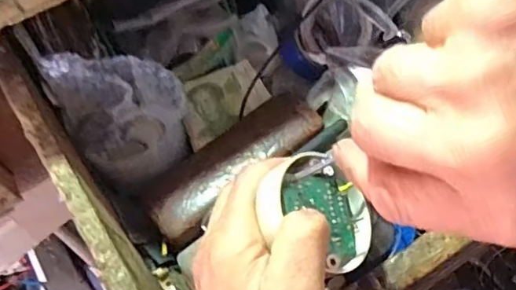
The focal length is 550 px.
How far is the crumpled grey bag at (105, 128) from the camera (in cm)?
40.1
